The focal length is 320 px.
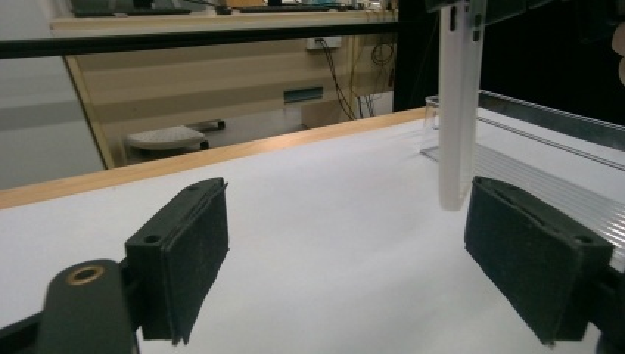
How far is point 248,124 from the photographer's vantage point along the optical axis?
228.1 centimetres

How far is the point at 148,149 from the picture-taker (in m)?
1.780

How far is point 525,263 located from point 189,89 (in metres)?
1.429

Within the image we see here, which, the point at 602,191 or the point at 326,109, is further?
the point at 326,109

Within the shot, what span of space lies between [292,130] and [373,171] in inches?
71.15

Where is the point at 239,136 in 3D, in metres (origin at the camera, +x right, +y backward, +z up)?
(-0.487, -2.108, 0.264)

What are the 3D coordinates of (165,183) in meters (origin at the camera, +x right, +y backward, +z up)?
(-0.170, -0.367, -0.008)

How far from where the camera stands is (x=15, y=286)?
0.773 feet

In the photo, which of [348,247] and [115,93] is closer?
[348,247]

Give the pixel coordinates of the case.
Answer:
(543, 177)

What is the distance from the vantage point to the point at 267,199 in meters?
0.336

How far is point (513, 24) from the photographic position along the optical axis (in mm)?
1009

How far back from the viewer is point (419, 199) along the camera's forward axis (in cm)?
33.2

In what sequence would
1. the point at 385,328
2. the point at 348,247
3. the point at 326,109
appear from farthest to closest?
1. the point at 326,109
2. the point at 348,247
3. the point at 385,328

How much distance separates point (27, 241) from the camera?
0.920 feet

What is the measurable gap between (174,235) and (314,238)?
8.58 inches

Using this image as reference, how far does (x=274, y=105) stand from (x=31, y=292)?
1374 mm

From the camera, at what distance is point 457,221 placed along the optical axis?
11.75 inches
